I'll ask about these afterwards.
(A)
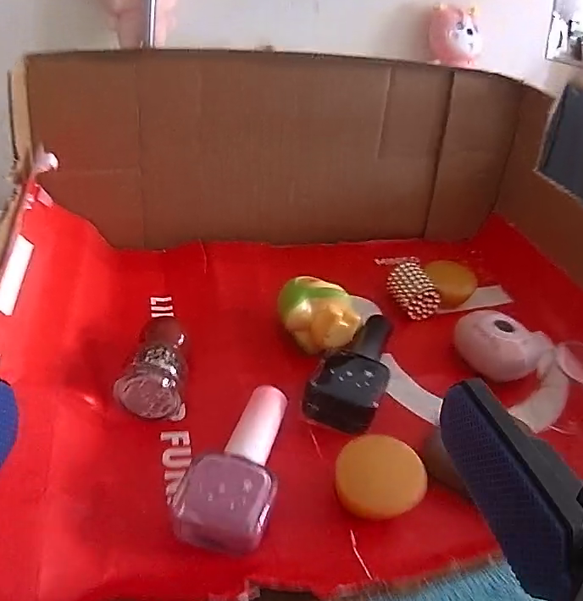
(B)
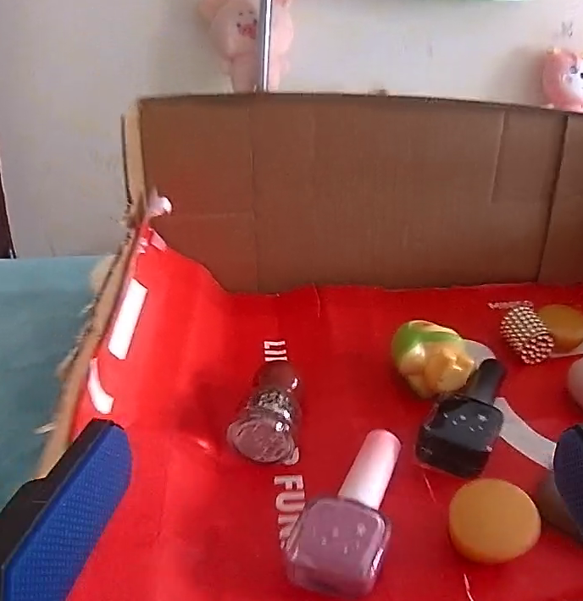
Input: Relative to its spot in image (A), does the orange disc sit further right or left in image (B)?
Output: Right.
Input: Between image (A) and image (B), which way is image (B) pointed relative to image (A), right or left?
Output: Left.
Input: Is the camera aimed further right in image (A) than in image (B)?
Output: Yes.
